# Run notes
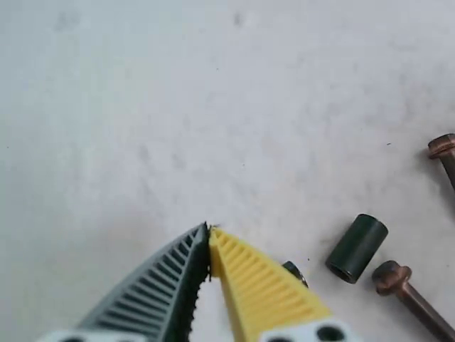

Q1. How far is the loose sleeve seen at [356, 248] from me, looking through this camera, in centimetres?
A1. 16.4

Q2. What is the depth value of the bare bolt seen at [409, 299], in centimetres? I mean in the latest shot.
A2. 15.8

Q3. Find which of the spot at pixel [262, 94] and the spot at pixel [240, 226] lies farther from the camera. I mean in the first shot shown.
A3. spot at pixel [262, 94]

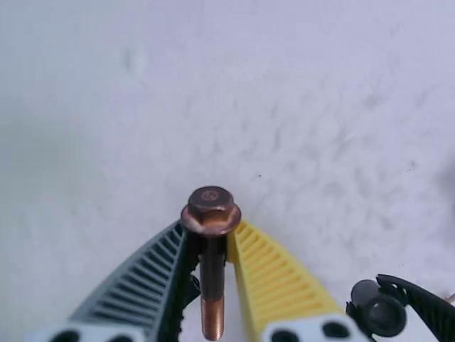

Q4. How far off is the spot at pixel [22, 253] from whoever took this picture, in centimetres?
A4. 26.7

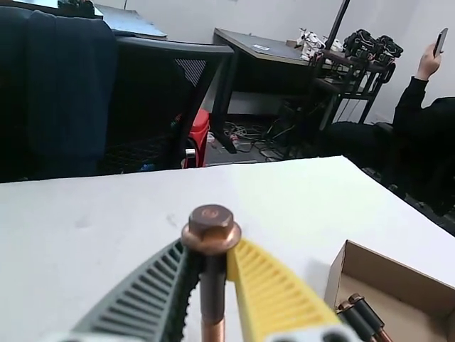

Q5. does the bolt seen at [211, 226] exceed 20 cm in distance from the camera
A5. No.

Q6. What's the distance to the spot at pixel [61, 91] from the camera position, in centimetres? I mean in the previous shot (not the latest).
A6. 26.6

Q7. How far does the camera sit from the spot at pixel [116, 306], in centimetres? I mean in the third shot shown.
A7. 8.6

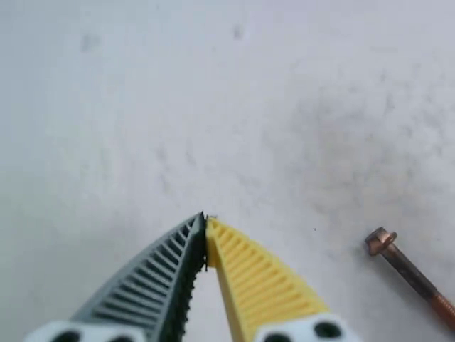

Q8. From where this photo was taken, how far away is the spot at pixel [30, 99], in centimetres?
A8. 30.5

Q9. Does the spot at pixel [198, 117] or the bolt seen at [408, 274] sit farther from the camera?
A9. spot at pixel [198, 117]

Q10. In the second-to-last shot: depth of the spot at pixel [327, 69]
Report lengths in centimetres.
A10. 212.4

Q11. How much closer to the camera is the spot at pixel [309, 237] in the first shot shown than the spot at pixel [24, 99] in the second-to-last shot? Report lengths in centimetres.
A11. 44.8

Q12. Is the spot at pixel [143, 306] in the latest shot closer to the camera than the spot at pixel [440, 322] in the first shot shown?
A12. Yes.

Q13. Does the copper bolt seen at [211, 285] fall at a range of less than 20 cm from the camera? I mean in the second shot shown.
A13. Yes.

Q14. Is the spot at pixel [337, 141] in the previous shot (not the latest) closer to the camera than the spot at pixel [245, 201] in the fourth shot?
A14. No.

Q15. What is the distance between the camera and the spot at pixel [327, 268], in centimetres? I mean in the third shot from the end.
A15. 26.7

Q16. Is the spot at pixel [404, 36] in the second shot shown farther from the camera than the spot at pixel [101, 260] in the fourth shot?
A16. Yes.

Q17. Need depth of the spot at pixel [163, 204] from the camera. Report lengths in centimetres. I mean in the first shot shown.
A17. 18.9

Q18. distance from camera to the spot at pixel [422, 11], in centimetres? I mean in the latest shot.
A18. 28.6

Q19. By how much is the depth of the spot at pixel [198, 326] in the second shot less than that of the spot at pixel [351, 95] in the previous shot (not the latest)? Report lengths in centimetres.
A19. 173.1

